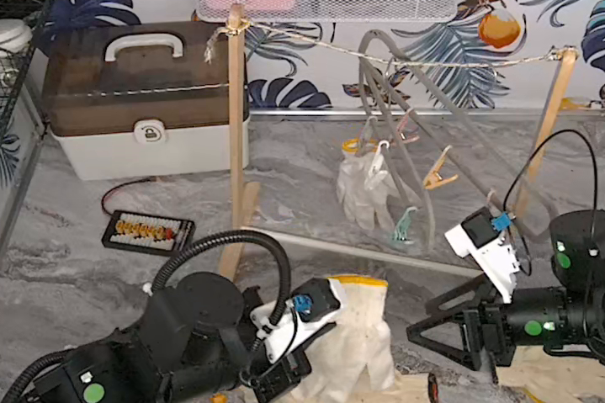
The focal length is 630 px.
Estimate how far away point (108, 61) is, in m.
1.020
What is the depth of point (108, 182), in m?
1.127
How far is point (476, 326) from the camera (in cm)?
59.8
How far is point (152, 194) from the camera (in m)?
1.122
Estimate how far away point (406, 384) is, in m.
0.893
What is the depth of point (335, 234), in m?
1.066
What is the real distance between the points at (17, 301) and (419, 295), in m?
0.632
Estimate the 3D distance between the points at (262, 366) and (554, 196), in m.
0.733
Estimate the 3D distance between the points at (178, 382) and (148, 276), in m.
0.512
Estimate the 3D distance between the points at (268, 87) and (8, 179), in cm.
52.0
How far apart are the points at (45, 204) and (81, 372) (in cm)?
67.7
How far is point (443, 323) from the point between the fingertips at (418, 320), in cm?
6.6
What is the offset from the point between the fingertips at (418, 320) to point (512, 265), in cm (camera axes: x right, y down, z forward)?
8.4, -6.7, -5.7
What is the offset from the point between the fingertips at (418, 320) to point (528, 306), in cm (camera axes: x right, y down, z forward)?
9.3, -3.0, -7.8
